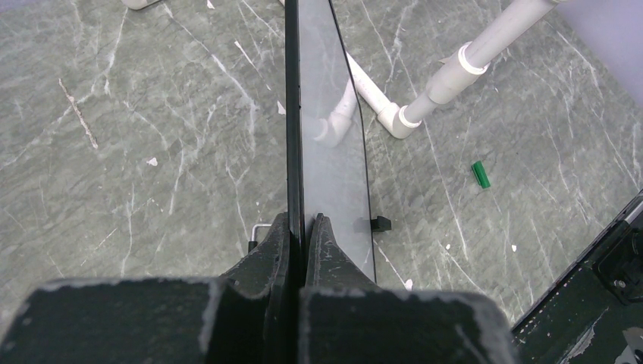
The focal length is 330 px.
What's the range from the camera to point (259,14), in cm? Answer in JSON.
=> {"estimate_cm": 49.0}
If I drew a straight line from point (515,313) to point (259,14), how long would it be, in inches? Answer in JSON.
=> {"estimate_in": 22.1}
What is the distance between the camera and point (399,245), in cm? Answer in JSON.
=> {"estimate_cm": 43.4}
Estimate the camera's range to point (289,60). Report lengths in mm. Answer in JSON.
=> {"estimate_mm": 143}
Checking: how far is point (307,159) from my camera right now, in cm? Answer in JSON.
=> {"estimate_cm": 13.9}
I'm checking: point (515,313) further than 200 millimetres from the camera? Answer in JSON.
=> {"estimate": true}
